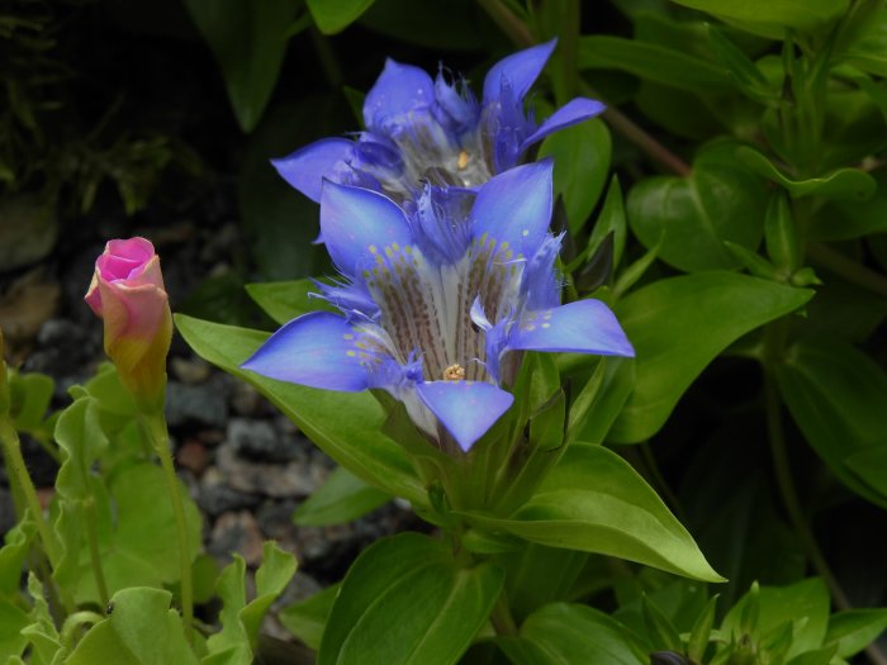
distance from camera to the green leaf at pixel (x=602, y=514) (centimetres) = 32
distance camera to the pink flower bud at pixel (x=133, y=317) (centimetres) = 29
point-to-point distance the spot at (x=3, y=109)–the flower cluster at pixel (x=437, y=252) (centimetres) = 19
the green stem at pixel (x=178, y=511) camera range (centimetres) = 32
